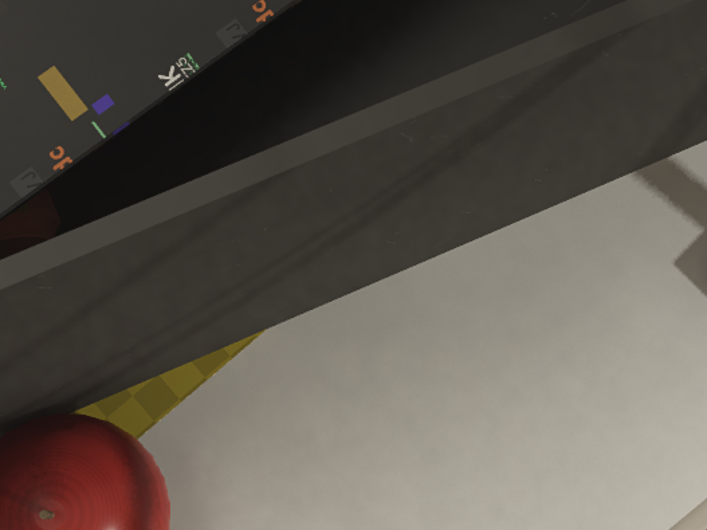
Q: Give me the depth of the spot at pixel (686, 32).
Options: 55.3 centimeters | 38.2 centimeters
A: 38.2 centimeters
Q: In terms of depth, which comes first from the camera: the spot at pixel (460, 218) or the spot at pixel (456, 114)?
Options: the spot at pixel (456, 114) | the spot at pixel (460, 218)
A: the spot at pixel (456, 114)
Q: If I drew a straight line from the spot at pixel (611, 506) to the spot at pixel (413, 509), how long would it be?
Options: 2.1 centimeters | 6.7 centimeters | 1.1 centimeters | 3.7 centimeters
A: 6.7 centimeters
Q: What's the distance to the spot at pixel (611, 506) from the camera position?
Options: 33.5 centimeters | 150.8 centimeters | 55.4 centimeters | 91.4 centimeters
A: 55.4 centimeters
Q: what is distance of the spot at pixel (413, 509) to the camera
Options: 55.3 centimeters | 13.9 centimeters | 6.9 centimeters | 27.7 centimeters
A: 55.3 centimeters
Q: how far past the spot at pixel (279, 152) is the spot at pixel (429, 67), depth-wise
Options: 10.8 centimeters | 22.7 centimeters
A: 22.7 centimeters
